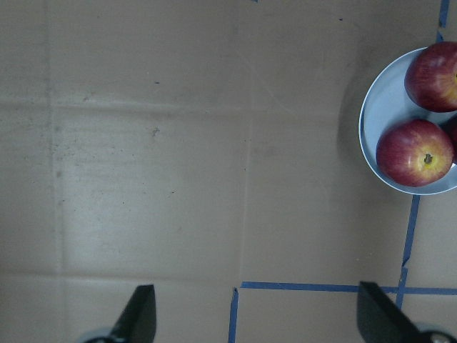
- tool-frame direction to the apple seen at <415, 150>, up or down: up
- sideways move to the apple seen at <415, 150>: right: 19.1 cm
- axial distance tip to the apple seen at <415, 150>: 20.9 cm
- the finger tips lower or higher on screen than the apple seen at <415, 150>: lower
